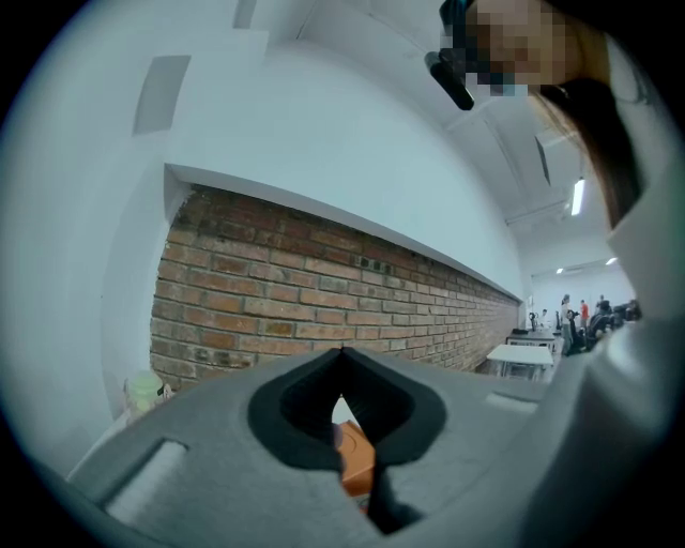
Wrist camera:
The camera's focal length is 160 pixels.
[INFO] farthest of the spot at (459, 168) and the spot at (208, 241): The spot at (459, 168)
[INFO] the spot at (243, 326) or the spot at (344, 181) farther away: The spot at (344, 181)
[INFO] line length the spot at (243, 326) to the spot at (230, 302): 3.4 inches
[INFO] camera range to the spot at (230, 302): 17.2 inches
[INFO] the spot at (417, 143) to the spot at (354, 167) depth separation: 12.4 inches
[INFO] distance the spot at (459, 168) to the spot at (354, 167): 57.0 inches
